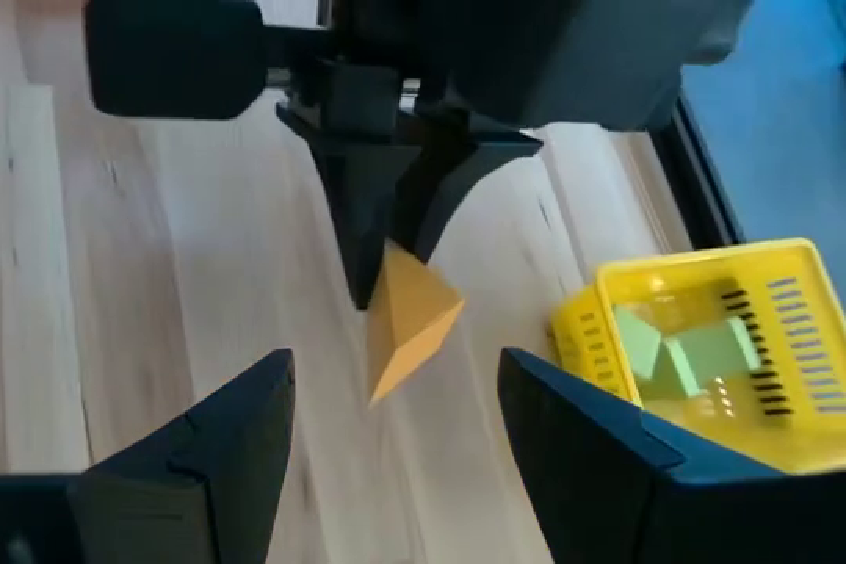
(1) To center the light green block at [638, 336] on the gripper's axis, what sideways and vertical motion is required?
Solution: The in-plane displacement from the gripper axis to the light green block at [638, 336] amounts to 13.5 cm right and 6.2 cm down.
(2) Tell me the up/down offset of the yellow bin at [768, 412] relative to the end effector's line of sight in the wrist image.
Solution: In the end effector frame, the vertical misalignment between the approach axis and the yellow bin is 12.2 cm down.
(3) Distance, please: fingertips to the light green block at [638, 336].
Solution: The distance separating the light green block at [638, 336] from the fingertips is 20.5 cm.
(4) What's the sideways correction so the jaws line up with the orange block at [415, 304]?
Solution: Compared with the fingertips, the orange block at [415, 304] sits off to the side by 1.1 cm right.
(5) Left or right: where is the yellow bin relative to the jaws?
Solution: With the gripper as reference, the yellow bin sits to the right.
